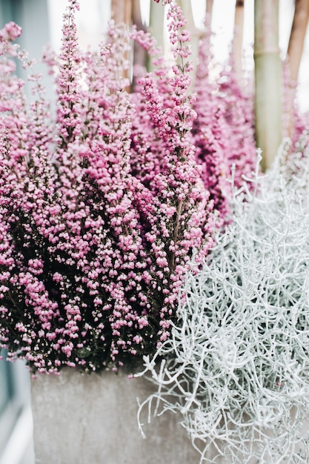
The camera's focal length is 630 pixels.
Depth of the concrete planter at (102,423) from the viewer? Its depth is about 623 mm.
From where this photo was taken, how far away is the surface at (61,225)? 554 mm from the camera.
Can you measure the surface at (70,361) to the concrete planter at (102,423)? About 75 mm apart.
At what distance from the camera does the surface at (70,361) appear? 600 mm from the camera.
